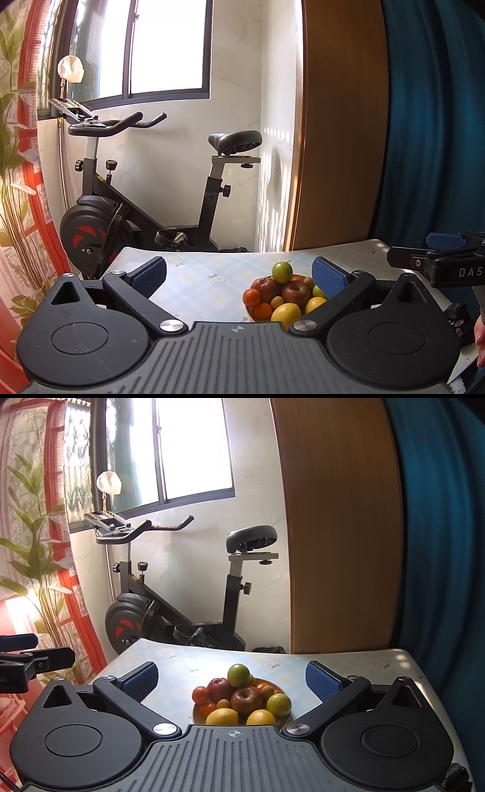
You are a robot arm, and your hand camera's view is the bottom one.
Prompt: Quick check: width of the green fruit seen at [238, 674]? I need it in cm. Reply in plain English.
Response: In reality, the green fruit seen at [238, 674] is 5 cm wide.

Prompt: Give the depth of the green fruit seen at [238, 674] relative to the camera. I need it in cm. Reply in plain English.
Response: The green fruit seen at [238, 674] is at a depth of 43 cm.

